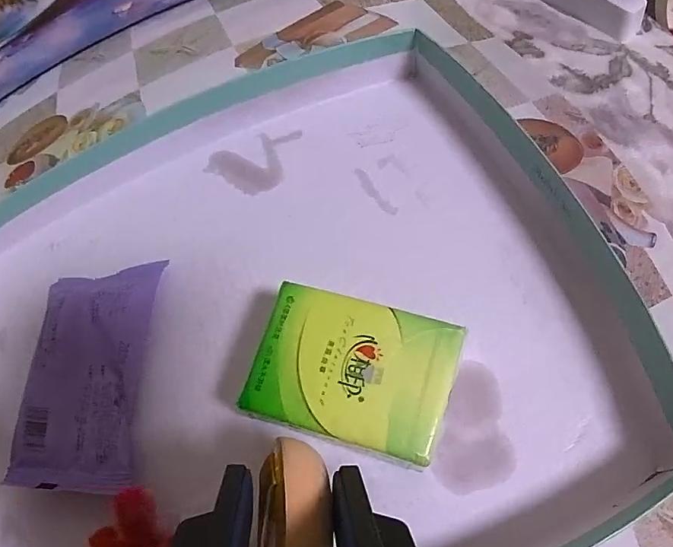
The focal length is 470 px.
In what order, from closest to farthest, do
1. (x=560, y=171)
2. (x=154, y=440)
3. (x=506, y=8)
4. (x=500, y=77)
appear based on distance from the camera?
(x=154, y=440) → (x=560, y=171) → (x=500, y=77) → (x=506, y=8)

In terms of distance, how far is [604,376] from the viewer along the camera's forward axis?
0.156 metres

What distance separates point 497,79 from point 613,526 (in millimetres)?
228

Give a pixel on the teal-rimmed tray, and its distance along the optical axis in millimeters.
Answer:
[613,284], 152 millimeters

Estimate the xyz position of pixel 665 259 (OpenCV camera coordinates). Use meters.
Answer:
(0.153, -0.014, 0.179)

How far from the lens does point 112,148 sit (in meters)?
0.214

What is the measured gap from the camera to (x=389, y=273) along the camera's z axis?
0.186m

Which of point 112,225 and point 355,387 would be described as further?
point 112,225

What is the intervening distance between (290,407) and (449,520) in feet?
0.222

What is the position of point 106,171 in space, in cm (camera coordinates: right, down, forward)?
(-11.8, -5.8, 22.1)

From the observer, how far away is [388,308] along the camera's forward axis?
152mm

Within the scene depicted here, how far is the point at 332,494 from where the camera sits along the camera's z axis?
0.337ft

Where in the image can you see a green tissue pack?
(354, 372)

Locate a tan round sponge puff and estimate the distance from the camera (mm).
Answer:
(297,524), 94 mm

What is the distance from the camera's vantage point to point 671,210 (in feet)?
0.627

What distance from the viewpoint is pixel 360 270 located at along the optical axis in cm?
18.8

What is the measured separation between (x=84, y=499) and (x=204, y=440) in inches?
2.36

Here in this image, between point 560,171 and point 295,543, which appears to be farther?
point 560,171

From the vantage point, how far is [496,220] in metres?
0.194

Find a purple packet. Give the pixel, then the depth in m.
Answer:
(92, 372), 0.166 m

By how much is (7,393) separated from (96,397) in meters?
0.068
